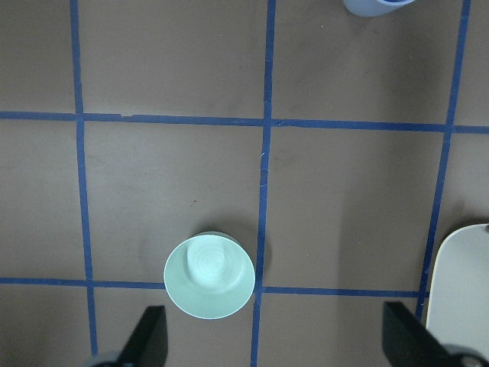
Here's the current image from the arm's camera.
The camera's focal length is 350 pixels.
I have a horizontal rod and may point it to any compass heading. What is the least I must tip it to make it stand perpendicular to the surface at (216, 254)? 87°.
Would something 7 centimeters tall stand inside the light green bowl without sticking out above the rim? Nope.
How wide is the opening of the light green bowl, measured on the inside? 11 centimeters.
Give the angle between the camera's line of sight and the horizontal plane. 77°.
